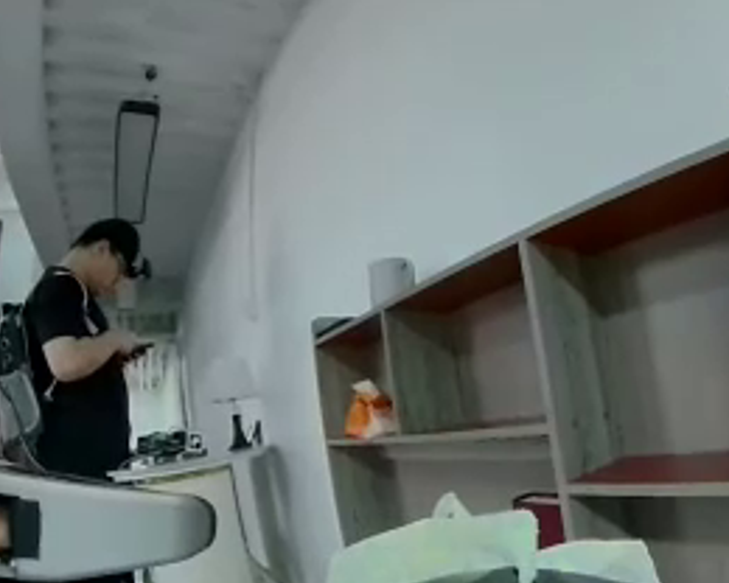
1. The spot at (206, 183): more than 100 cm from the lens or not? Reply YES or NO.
YES
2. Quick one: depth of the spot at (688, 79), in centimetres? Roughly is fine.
38 cm
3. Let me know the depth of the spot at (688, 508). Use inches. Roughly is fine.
13 in
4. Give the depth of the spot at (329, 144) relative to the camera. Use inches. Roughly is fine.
52 in
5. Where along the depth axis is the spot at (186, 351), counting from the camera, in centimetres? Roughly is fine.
461 cm
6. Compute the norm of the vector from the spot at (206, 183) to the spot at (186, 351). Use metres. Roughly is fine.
2.00 m
